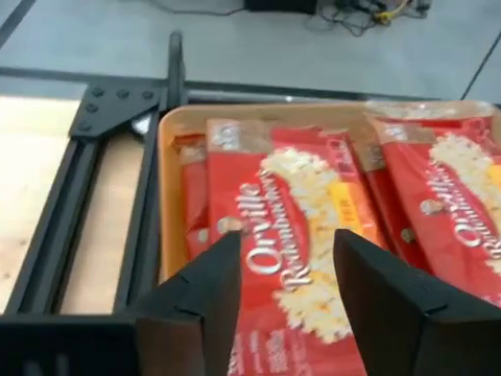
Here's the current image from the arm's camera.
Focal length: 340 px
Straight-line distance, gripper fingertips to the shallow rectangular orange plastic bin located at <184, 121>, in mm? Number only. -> 150
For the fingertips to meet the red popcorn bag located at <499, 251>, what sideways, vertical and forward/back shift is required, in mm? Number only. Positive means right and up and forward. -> [130, -45, 77]
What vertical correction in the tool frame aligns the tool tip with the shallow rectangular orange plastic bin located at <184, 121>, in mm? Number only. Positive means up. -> 22
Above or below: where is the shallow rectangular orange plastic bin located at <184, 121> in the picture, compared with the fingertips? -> above
